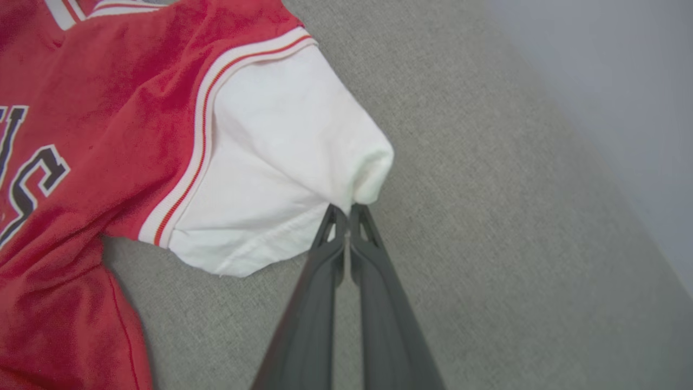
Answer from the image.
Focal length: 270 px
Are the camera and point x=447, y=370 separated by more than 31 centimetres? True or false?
false

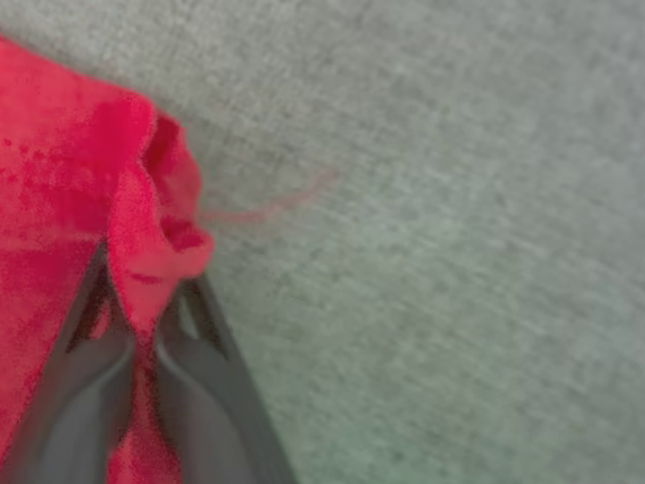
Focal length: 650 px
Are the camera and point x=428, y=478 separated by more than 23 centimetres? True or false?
false

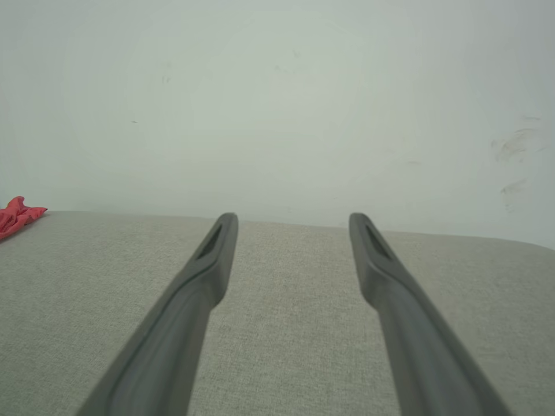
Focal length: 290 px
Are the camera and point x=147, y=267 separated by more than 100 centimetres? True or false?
false

